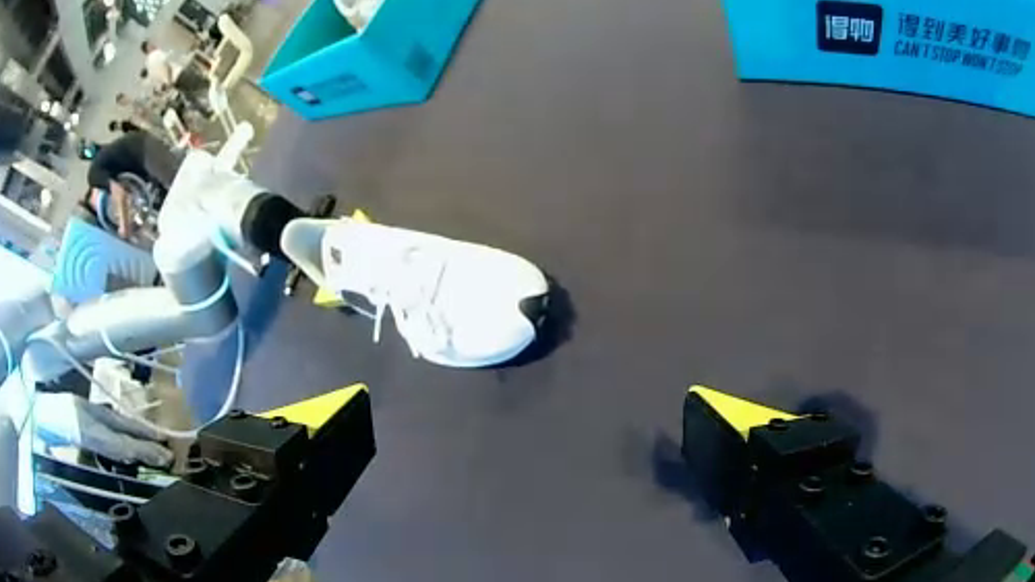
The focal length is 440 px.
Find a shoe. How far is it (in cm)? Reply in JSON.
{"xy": [466, 305], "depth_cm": 31.7}
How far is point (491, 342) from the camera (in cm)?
31.2
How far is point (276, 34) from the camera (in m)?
3.941
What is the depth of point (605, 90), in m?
0.428
